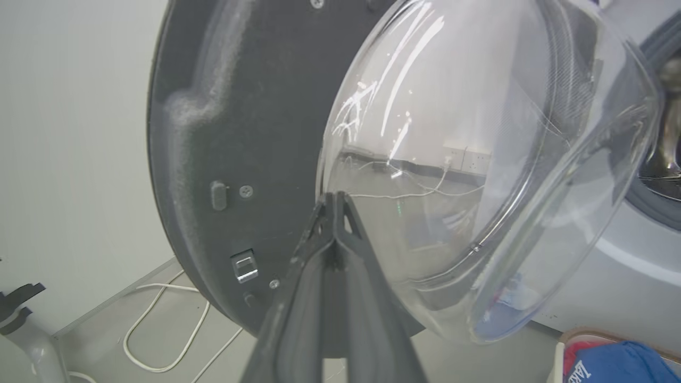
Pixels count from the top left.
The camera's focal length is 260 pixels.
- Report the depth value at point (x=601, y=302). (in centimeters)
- Around 43.8 cm.
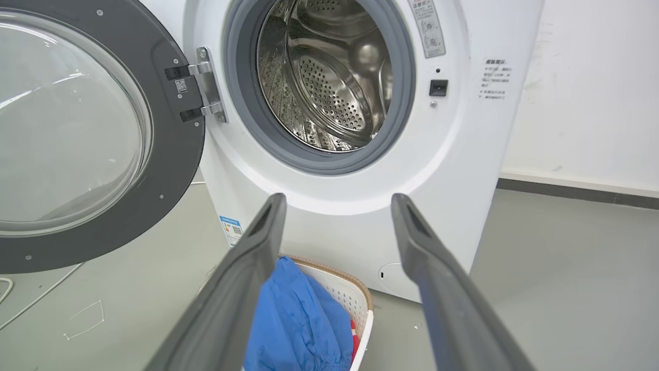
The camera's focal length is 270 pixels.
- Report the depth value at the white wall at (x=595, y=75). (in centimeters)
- Around 69.7 cm.
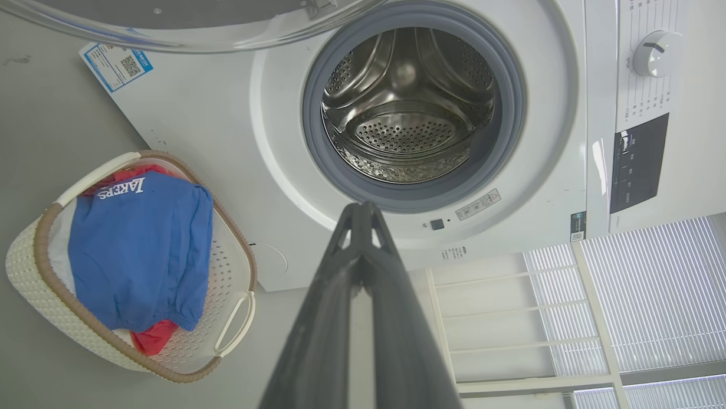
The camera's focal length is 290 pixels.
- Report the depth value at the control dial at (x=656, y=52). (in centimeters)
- Around 33.7 cm.
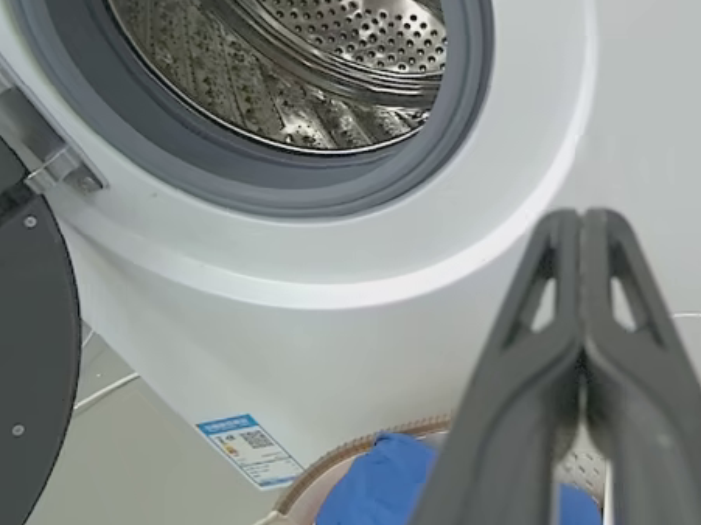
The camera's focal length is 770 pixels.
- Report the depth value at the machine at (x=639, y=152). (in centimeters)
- Around 49.3 cm.
